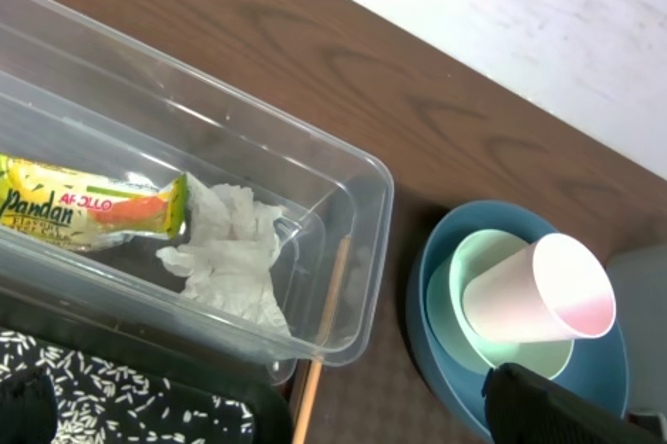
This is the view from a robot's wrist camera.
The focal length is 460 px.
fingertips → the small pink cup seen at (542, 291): 32.0 cm
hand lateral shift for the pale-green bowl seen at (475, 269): 16.5 cm to the right
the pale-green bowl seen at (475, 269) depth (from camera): 36.6 cm
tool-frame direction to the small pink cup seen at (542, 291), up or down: down
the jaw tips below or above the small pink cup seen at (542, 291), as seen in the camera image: below
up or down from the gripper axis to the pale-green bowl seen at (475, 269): down
